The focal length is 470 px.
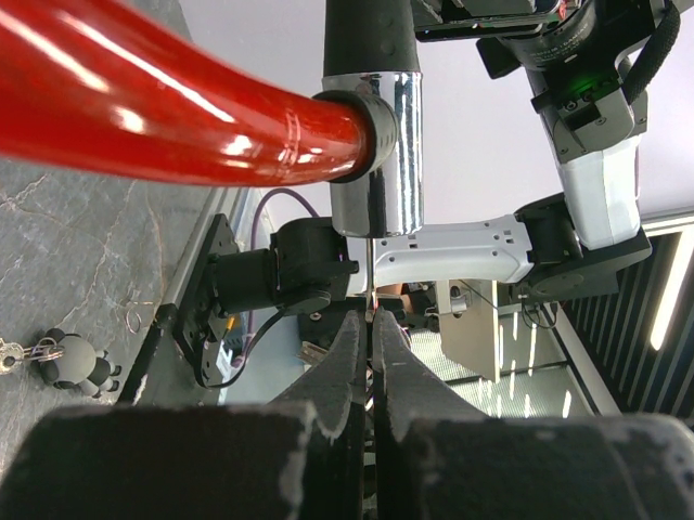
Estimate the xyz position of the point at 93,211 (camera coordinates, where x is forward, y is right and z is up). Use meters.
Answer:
(0.329, -0.171, 0.033)

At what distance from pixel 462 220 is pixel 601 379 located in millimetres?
3904

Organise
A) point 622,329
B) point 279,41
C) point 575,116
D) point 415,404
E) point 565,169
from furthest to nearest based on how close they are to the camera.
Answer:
point 622,329, point 279,41, point 565,169, point 575,116, point 415,404

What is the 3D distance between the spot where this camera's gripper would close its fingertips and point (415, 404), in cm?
7.4

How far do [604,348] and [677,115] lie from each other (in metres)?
3.728

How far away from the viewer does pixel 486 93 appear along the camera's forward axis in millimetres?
686

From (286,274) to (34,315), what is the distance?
0.222 meters

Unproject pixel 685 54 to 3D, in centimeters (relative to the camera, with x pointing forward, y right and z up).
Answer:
(65.2, 49.6, 30.1)

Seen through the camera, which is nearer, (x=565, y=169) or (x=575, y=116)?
(x=575, y=116)

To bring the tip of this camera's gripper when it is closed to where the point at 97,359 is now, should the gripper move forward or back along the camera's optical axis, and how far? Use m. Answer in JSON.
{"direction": "forward", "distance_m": 0.134}

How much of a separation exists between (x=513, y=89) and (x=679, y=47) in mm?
242

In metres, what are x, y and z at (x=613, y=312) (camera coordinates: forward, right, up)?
(3.707, 2.189, -0.434)

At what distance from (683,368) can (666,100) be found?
118.51 inches

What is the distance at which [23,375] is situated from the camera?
247 millimetres

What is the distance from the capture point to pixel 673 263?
2901 millimetres

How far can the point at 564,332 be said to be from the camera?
13.879 feet

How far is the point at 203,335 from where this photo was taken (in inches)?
17.57

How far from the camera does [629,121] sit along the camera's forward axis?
0.271 meters

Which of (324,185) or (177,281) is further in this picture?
(324,185)

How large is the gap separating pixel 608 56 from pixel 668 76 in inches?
22.02

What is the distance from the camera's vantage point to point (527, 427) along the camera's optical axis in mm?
32

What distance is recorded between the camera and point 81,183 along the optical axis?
0.322m

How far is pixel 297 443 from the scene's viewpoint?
1.30 inches

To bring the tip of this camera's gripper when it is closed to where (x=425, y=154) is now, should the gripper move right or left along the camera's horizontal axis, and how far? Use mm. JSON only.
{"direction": "right", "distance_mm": 118}

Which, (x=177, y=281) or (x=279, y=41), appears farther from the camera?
(x=279, y=41)

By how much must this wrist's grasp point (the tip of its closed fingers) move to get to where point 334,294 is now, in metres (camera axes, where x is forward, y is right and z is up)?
(0.316, -0.019, -0.015)

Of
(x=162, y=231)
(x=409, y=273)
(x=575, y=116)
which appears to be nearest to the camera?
(x=575, y=116)
